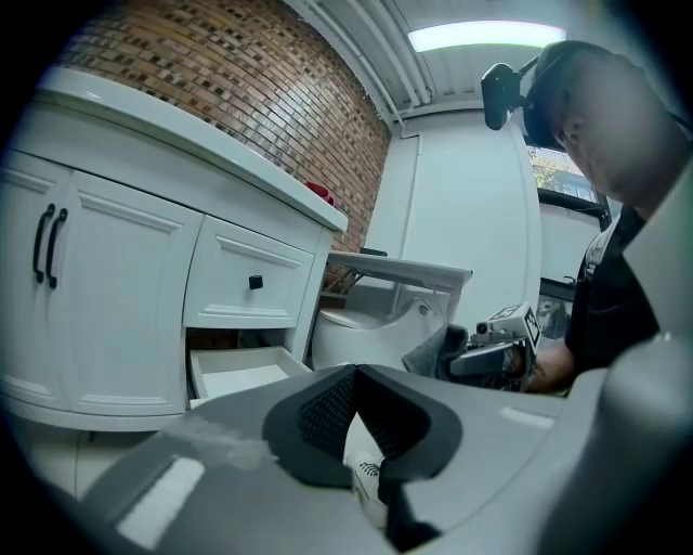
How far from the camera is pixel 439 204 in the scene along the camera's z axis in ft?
3.747

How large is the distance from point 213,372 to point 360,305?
106.4 cm

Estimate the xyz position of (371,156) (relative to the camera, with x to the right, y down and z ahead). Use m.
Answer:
(0.205, -1.168, 1.316)

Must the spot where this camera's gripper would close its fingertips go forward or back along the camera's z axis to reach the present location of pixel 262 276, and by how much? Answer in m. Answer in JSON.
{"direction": "forward", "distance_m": 0.252}

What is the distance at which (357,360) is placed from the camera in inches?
27.60

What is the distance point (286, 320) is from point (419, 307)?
21.91 inches

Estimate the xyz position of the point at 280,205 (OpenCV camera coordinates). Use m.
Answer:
(-0.169, -0.184, 0.360)

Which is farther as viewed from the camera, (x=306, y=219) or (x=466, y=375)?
(x=306, y=219)

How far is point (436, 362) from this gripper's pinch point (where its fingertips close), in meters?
0.100

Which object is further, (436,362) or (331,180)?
(331,180)

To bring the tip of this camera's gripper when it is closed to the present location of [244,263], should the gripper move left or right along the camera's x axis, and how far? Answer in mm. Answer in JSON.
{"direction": "left", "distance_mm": 241}

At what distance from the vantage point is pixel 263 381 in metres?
0.355

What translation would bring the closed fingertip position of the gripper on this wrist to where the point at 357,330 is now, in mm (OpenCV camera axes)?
(27, 171, 610)

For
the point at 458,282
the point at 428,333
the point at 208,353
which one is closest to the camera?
the point at 208,353

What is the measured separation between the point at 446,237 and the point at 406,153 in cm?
106.3

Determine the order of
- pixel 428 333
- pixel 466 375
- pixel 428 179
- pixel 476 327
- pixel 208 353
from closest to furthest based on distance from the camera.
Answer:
pixel 466 375 < pixel 476 327 < pixel 208 353 < pixel 428 333 < pixel 428 179

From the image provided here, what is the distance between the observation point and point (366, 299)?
1.269 metres

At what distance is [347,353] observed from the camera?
71.8 cm

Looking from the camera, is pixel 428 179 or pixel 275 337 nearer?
pixel 275 337

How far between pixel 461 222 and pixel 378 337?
3.365 ft

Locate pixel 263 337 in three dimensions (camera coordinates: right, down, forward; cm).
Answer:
(-32.2, 21.3, 55.0)

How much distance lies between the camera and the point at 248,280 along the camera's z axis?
337 mm

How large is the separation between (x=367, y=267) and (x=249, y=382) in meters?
0.661

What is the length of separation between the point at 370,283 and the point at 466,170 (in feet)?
4.174

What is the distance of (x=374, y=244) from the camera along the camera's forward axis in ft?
4.479

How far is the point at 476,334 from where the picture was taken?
0.223 metres

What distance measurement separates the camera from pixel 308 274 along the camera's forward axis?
465 millimetres
